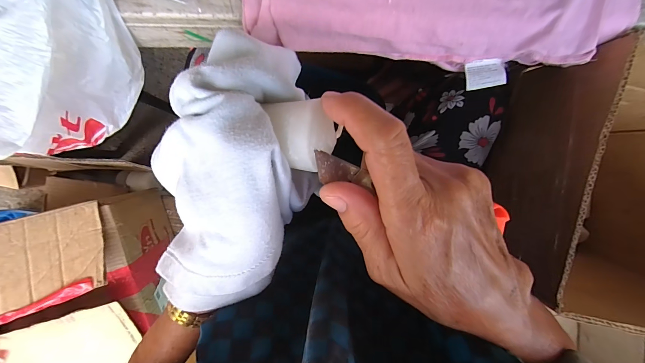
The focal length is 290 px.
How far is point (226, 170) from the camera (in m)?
0.134
